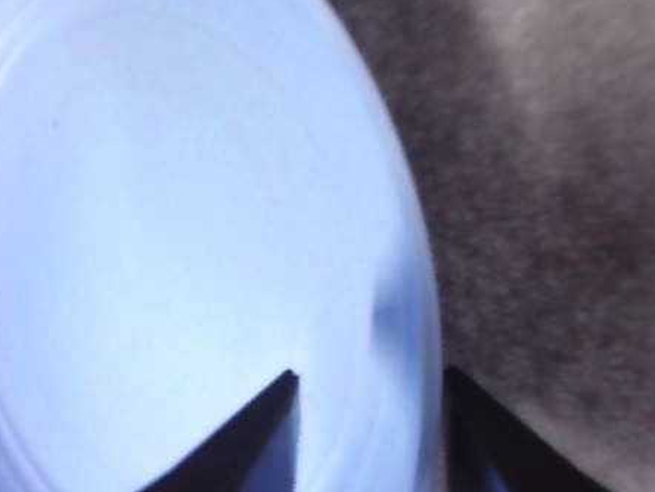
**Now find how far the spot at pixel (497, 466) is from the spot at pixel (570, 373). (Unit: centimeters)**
about 4 centimeters

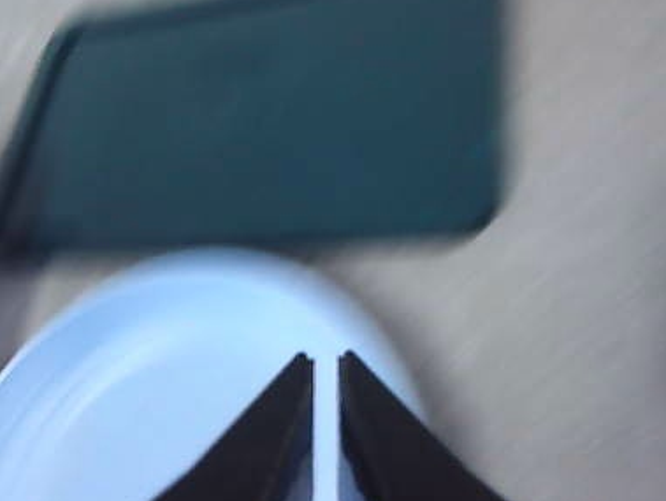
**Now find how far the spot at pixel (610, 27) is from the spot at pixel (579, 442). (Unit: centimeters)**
about 16 centimeters

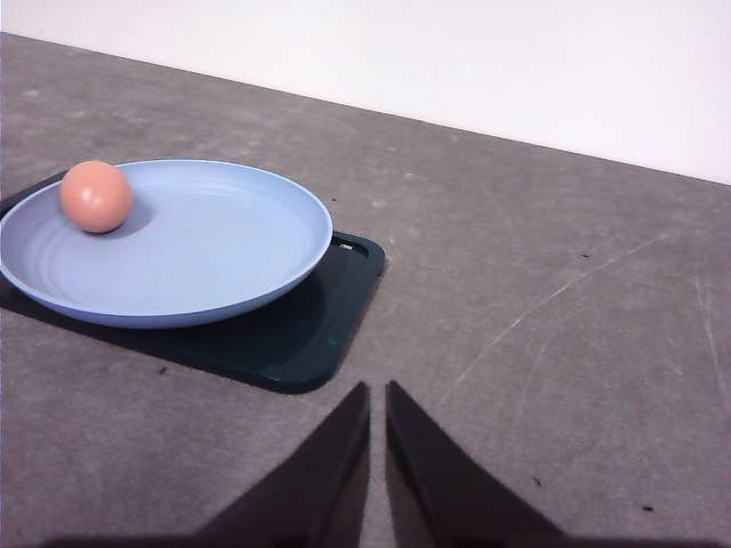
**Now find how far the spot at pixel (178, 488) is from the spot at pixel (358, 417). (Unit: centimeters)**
about 15 centimeters

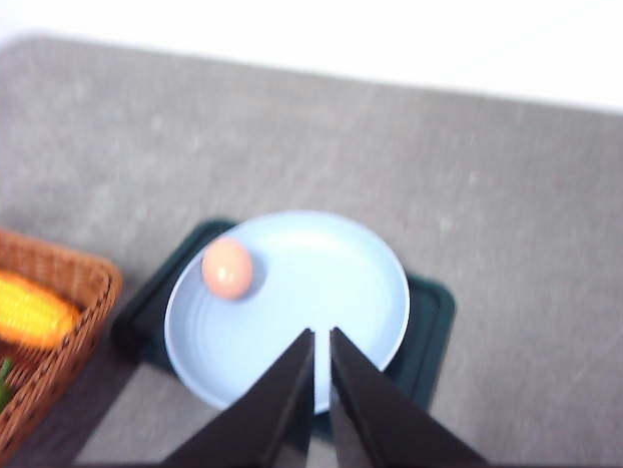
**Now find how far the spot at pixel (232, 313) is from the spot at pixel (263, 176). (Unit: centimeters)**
about 20 centimeters

